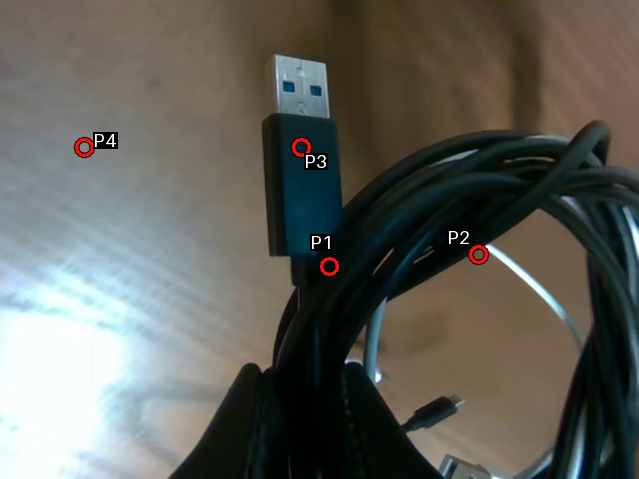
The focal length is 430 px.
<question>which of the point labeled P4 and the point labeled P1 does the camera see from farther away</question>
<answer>point labeled P4</answer>
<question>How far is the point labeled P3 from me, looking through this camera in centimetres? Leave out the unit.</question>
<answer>9.6</answer>
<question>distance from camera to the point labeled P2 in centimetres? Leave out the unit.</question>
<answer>26.0</answer>
